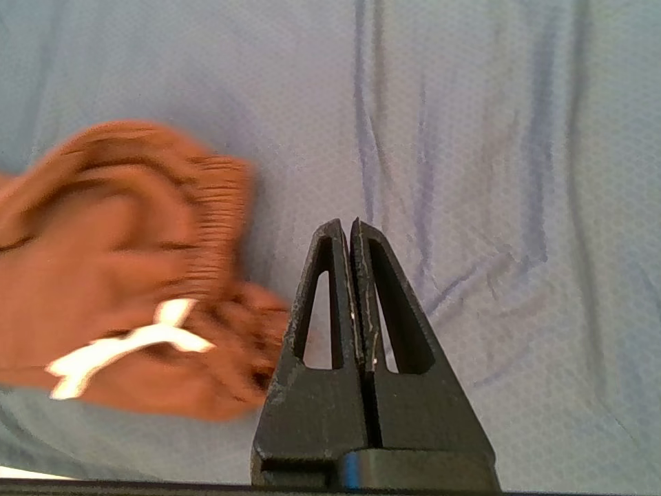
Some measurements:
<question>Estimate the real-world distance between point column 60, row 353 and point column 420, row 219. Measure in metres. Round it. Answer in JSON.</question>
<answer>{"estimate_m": 0.30}</answer>
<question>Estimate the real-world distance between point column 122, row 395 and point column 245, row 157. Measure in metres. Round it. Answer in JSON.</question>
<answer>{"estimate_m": 0.23}</answer>
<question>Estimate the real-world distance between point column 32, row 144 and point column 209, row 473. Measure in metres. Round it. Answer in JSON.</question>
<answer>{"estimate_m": 0.41}</answer>
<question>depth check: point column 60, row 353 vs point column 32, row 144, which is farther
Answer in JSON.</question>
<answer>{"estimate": "point column 32, row 144"}</answer>
